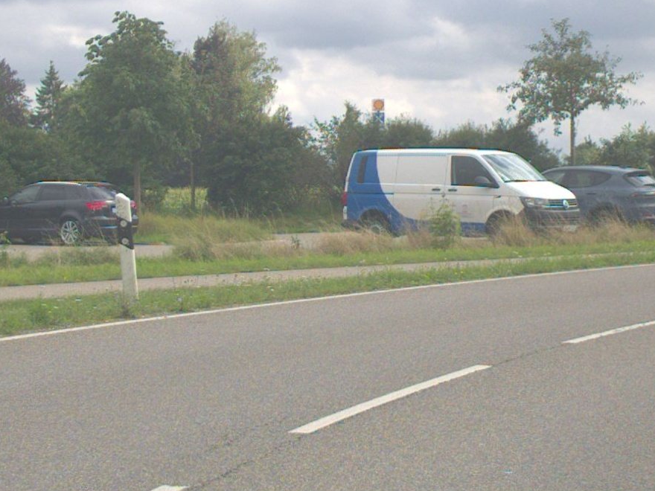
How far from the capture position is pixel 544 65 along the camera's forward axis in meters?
74.5

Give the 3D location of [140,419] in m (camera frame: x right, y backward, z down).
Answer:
(-0.98, -13.42, 0.91)

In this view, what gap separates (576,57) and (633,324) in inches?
2075

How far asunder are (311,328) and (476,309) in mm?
2780

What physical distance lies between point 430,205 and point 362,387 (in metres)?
35.1

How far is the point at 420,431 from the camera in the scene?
1306 centimetres

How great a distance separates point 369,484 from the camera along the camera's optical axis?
11217 mm

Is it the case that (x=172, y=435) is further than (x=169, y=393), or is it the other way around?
(x=169, y=393)

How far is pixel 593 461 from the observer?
1204 cm

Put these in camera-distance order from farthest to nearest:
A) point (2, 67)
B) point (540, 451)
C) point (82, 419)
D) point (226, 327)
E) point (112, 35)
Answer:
point (2, 67), point (112, 35), point (226, 327), point (82, 419), point (540, 451)

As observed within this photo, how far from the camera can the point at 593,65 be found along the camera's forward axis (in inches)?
2889

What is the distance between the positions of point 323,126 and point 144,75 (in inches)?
527

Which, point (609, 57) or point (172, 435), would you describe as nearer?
point (172, 435)

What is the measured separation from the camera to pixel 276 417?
13.6 m

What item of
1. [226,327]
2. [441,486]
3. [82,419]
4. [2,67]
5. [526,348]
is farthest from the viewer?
[2,67]

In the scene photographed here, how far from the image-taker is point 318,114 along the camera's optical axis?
72.7 metres

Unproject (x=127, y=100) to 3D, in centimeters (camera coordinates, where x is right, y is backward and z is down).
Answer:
(-471, -6000, -341)

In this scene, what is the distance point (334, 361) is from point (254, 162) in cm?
5492

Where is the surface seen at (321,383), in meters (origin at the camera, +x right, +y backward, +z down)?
(-0.03, -15.54, 0.83)

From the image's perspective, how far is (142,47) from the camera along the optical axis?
2373 inches

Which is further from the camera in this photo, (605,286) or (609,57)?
(609,57)

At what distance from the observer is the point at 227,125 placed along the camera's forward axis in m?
72.0

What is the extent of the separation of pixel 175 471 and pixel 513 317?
9.75 meters
